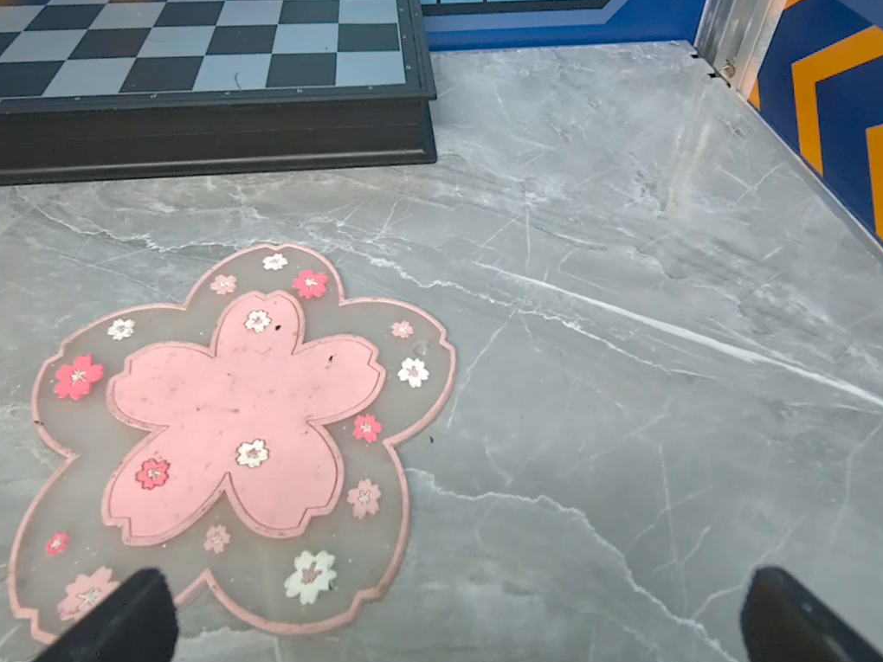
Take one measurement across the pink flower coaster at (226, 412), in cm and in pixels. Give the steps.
True size: about 13.7 cm
Edge pixels: (226, 261), (236, 615)
Size in the image = sqrt((236 - 226)^2 + (615 - 261)^2) = 354 px
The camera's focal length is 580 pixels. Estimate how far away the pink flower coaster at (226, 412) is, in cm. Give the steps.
Depth = focal length * true size / size in the image = 580 * 13.7 / 354 = 22.4 cm
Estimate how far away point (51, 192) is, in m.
0.294
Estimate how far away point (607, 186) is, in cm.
31.1
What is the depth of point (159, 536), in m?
0.182
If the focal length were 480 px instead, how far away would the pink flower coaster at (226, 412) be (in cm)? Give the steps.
Depth = focal length * true size / size in the image = 480 * 13.7 / 354 = 18.6 cm
